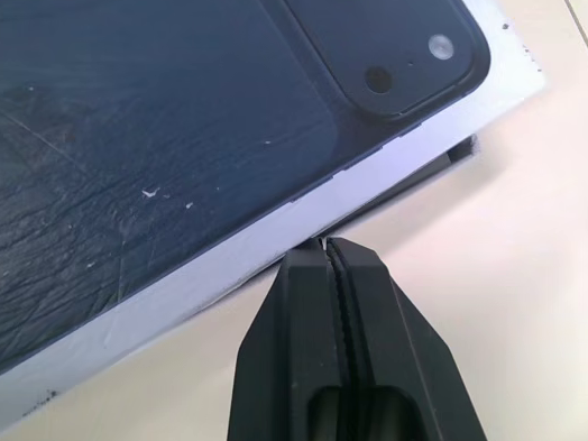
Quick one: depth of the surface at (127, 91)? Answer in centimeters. Somewhere near 9 cm.
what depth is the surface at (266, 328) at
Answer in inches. 3 in from the camera.
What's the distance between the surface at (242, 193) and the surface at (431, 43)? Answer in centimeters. Roughly 6 cm in a straight line.
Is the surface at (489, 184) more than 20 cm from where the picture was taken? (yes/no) No
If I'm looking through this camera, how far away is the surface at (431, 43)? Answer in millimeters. I'd estimate 111 mm.
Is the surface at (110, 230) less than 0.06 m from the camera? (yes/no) No
